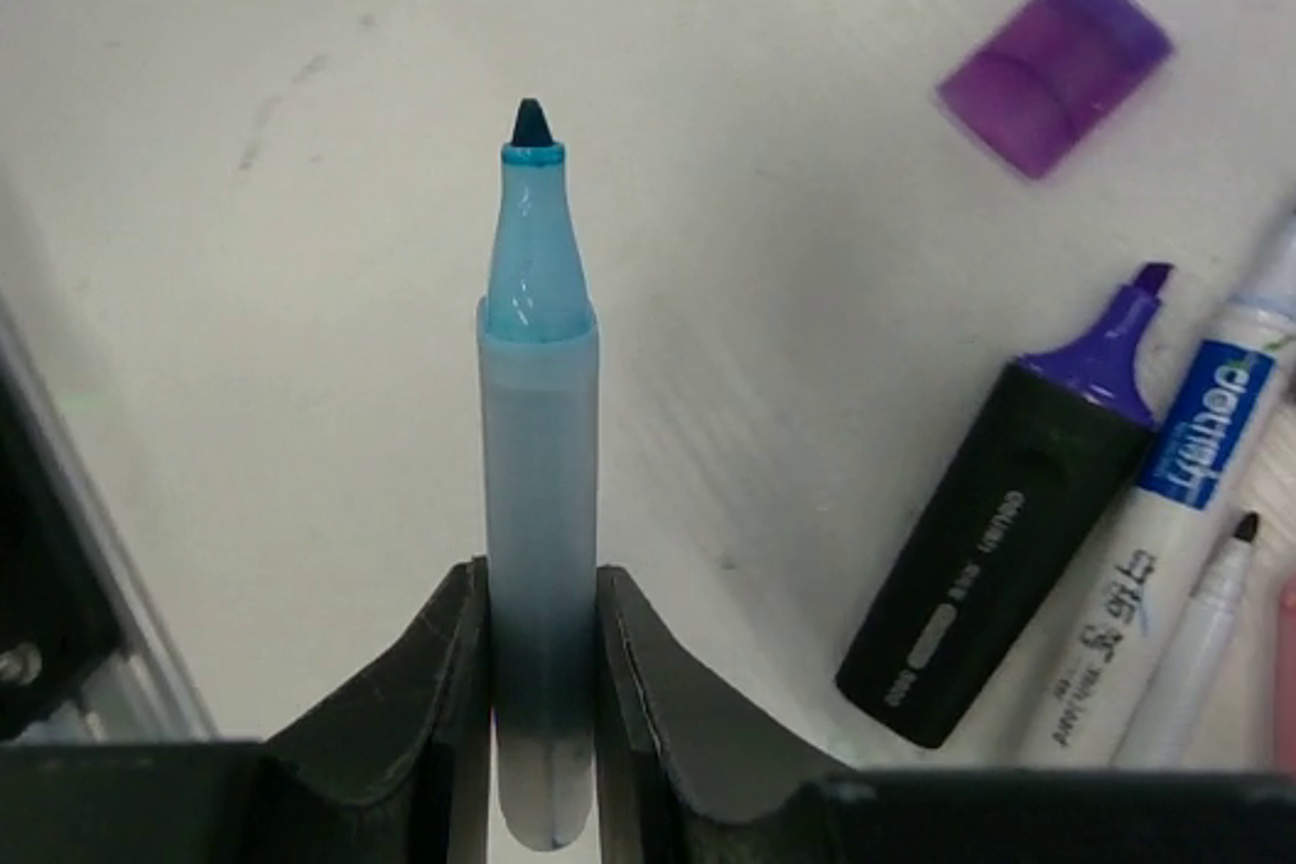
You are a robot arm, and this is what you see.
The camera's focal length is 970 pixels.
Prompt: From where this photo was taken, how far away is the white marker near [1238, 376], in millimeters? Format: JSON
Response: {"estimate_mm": 159}

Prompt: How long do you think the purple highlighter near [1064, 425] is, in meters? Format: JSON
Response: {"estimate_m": 0.098}

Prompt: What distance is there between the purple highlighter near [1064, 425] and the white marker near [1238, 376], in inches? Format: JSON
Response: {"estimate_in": 1.1}

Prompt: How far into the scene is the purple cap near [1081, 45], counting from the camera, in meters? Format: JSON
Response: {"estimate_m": 0.172}

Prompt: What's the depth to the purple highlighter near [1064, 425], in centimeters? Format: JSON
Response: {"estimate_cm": 16.9}

